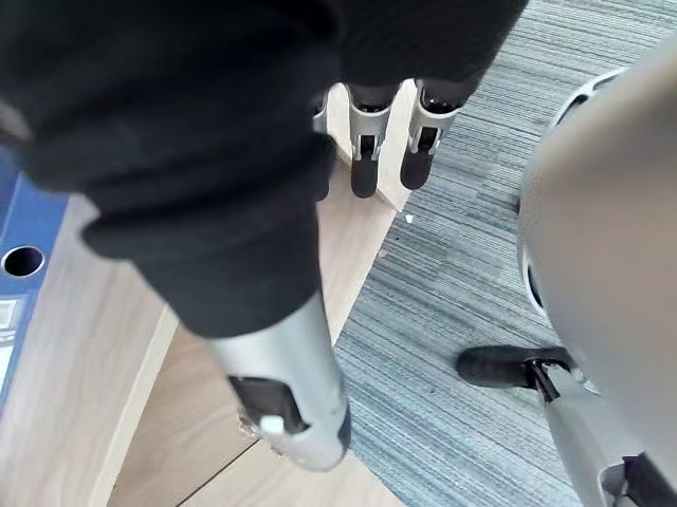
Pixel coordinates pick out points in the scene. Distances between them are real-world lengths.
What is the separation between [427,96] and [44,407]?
0.34m

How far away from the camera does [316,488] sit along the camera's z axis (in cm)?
46.5

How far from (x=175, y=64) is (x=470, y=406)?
651 mm

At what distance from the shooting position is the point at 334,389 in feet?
0.27

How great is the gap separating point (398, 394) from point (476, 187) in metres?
0.41

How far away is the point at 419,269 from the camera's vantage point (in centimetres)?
60.3

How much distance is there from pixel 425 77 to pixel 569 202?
152mm

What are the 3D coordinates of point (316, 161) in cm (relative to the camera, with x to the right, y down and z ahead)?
(-0.2, -1.8, 5.6)

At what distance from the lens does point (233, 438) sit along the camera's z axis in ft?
1.50

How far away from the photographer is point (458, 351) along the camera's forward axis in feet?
1.89

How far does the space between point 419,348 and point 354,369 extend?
0.14 metres

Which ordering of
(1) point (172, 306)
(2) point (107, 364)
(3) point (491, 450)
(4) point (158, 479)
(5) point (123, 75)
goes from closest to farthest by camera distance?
(5) point (123, 75), (1) point (172, 306), (2) point (107, 364), (4) point (158, 479), (3) point (491, 450)

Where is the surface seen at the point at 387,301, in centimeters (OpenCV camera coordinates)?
(11.3, 6.9, 62.3)

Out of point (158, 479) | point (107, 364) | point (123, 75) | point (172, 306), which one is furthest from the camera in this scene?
point (158, 479)

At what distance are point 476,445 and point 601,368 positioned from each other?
0.47 m

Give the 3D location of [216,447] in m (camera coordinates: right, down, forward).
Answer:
(-0.153, 0.244, 0.431)

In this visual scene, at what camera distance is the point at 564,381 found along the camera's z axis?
0.47 meters

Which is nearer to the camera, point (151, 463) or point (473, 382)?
point (151, 463)

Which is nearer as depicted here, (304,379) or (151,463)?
(304,379)

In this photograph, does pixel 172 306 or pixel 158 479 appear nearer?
pixel 172 306

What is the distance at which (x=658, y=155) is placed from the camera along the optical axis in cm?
13.2

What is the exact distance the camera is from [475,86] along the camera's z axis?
0.353 ft

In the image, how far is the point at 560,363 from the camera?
0.51 metres
